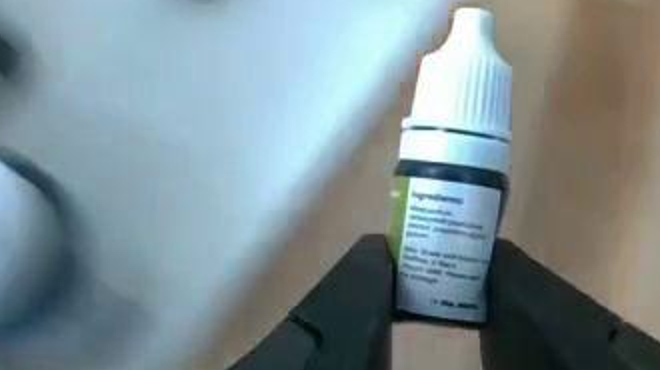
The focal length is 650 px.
What depth does the camera see the pale label at column 449, row 205 at? -> 4 inches
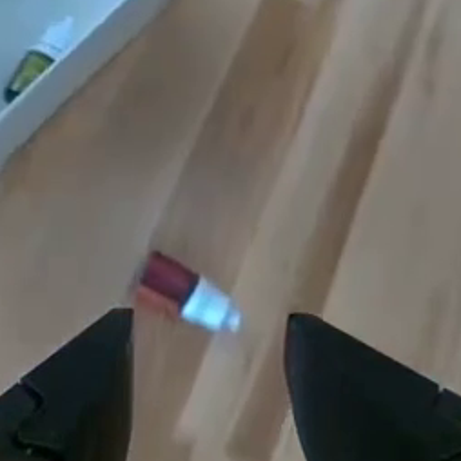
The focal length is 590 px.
What depth does the camera see the white cap at column 186, row 293 at? -> 10 inches
